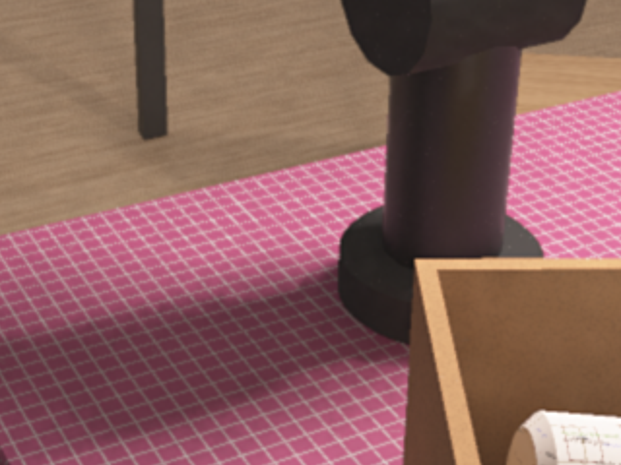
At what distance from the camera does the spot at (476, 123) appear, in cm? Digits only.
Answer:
73.8
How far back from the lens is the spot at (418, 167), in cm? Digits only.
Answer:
75.6
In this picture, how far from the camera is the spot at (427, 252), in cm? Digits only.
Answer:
77.8
